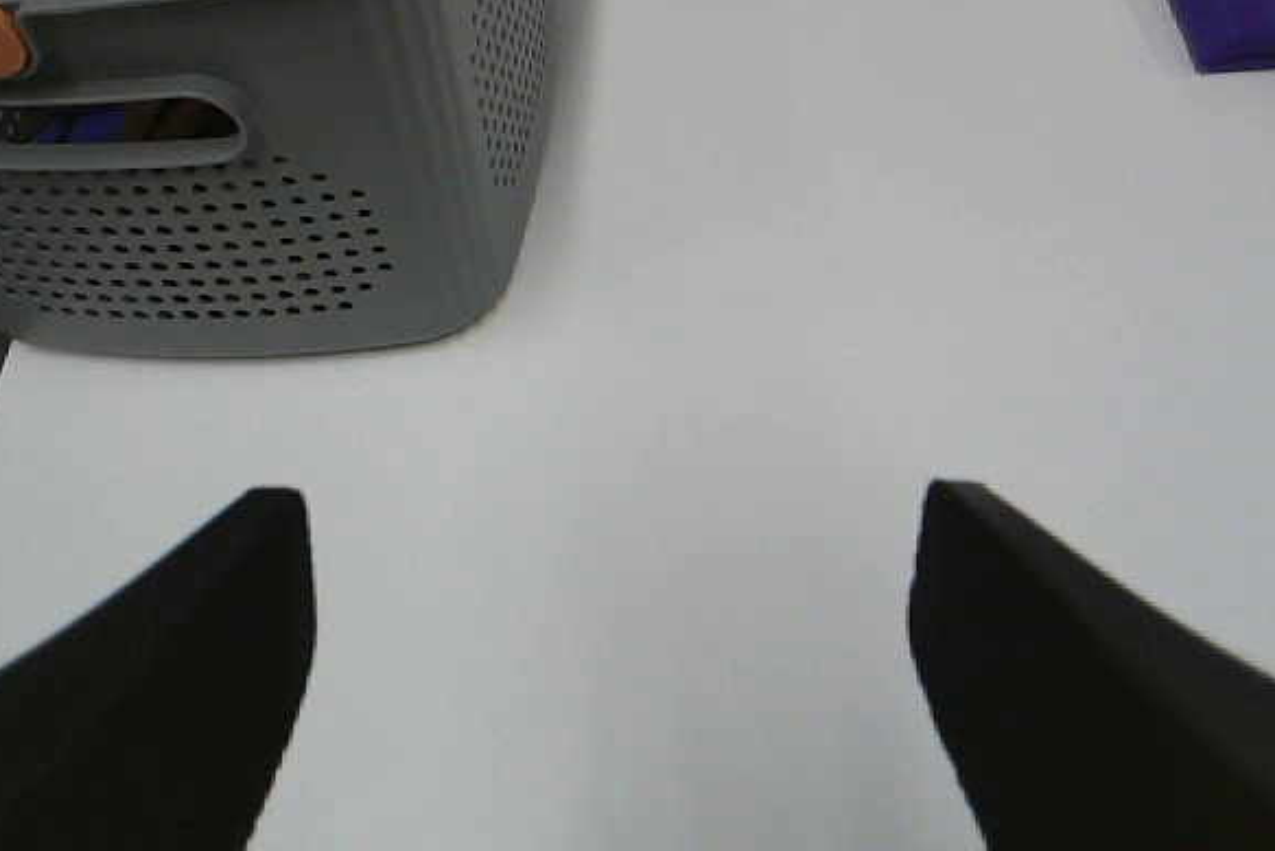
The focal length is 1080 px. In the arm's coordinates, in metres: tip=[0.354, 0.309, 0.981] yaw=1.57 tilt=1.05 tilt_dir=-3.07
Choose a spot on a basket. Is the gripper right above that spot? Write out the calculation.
Basket: at (287, 219)
Going straight down, the gripper lands: below the picture
Offset right in the picture ~ -0.133 m
Offset up in the picture ~ 0.210 m
Picture right, in the arm's axes = (cos(yaw), sin(yaw)) = (cos(1.57), sin(1.57)) = (0.001, 1.000)
Picture up, in the arm's axes = (-sin(yaw), cos(yaw)) = (-1.000, 0.001)
Move = offset right * picture right + offset up * picture up = -0.133 * (0.001, 1.000) + 0.210 * (-1.000, 0.001) = (-0.210, -0.133) m
Target = tip + move = (0.354, 0.309) + (-0.210, -0.133) = (0.144, 0.176) m
Length of the move = sqrt((-0.210)**2 + (-0.133)**2) = 0.249 m
Lined up (within 0.02 m)? 0.249 >= 0.02, so no
